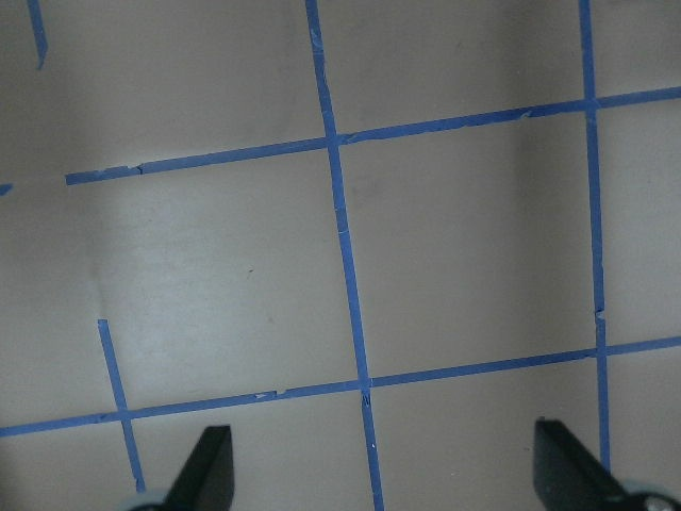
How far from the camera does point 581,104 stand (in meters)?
0.450

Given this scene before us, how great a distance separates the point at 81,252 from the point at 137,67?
181 mm

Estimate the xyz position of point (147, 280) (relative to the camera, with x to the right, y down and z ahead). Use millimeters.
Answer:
(-189, 24, 478)

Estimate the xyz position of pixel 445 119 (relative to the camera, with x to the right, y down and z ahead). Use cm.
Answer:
(9.4, -12.4, 45.2)

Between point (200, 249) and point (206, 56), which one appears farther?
point (200, 249)

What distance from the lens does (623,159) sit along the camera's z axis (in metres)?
0.459

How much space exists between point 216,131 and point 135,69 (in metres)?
0.089

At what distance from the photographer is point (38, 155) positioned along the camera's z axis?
456 millimetres

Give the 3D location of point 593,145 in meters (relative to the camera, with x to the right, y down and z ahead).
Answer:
(0.231, -0.102, 0.457)

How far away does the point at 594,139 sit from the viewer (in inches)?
17.94

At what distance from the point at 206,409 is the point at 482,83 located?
41.2 centimetres

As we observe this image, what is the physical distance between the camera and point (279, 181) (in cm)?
46.1

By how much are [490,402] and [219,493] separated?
0.423 m

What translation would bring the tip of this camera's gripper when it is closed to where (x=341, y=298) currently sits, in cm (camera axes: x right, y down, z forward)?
(-1.3, -1.6, 32.2)

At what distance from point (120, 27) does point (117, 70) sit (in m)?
0.037

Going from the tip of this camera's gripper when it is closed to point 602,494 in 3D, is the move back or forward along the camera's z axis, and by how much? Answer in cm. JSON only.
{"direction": "back", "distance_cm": 5.1}

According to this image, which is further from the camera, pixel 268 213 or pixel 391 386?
pixel 391 386

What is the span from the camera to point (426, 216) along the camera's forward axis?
0.468 m

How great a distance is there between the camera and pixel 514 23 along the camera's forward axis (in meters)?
0.437

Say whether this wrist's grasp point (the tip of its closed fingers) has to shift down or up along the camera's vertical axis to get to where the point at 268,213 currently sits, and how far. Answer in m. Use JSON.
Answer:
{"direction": "up", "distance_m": 0.097}

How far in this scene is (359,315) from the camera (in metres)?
0.485

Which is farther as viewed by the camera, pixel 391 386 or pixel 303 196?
pixel 391 386

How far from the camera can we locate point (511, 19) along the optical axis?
1.431ft

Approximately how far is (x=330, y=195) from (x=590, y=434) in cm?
36.3

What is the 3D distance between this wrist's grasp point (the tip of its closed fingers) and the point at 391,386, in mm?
349
